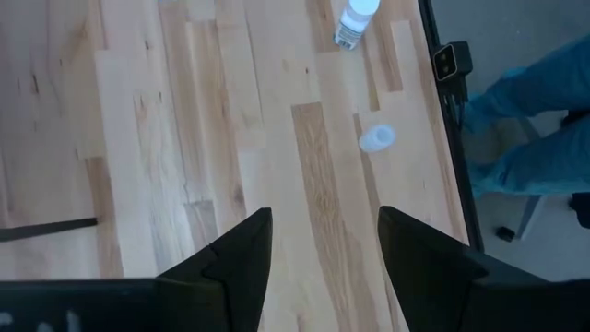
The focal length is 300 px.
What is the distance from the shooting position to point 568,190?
2.828 ft

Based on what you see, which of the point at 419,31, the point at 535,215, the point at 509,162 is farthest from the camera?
the point at 535,215

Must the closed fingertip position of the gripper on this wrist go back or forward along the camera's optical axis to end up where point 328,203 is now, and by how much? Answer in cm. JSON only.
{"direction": "forward", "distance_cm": 32.7}

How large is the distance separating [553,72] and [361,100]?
79.2 cm

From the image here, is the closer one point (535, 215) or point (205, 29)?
point (205, 29)

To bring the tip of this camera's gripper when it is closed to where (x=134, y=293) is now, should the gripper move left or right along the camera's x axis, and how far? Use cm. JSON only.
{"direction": "left", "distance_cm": 3.0}

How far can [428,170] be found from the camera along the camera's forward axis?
1.497 ft

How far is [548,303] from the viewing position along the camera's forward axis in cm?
4.2

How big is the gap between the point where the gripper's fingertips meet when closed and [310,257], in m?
0.336

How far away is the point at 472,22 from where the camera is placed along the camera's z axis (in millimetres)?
1359

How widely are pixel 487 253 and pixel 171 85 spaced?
138.5cm

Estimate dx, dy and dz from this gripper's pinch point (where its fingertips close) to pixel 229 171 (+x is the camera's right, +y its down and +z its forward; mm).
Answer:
(-108, -17, 315)

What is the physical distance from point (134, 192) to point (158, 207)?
0.126 ft

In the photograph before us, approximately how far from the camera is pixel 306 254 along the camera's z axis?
0.428 m

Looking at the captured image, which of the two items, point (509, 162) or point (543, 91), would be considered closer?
point (543, 91)

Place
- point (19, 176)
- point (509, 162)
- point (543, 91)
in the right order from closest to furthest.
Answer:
point (19, 176), point (543, 91), point (509, 162)

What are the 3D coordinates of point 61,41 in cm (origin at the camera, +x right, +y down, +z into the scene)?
(-33.4, -18.1, 41.6)

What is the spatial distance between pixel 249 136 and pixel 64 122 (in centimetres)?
25.4

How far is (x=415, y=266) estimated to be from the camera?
0.259 feet

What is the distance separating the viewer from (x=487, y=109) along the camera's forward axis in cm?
118.7

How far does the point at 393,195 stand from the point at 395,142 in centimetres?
8.1

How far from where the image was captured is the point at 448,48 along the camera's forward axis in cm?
42.5

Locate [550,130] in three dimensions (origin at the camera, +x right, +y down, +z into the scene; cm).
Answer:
(111.7, -17.2, 130.3)

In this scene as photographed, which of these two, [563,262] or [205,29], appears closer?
[205,29]

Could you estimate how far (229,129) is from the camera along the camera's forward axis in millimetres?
429

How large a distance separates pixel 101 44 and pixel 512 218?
1540 millimetres

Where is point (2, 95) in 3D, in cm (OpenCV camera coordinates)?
(-40.2, -10.1, 40.2)
